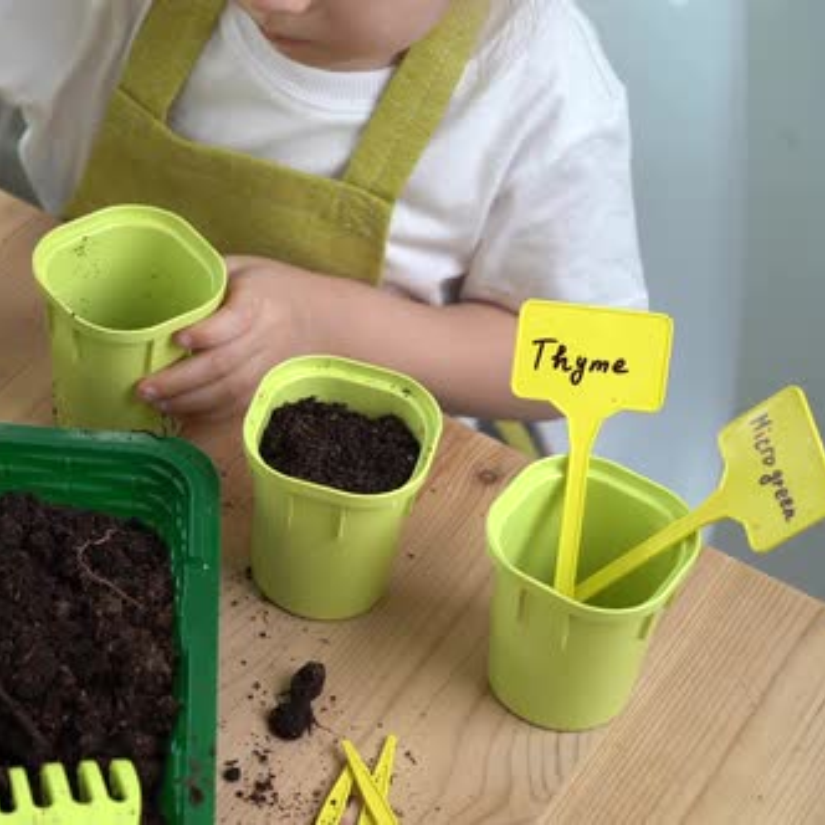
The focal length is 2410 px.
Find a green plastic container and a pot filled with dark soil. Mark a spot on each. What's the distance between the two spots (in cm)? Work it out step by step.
Green plastic container: at (562, 629), depth ≈ 93.3 cm
Pot filled with dark soil: at (334, 480), depth ≈ 96.4 cm
Offset across the image ≈ 10.3 cm
Depth offset = 96.4 - 93.3 = 3.1 cm
Total distance = √(offset across the image² + depth offset²) = √(10.3² + 3.1²) = 10.8 cm
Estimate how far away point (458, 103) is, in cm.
112.8
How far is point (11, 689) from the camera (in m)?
0.91
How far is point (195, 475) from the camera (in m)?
0.98
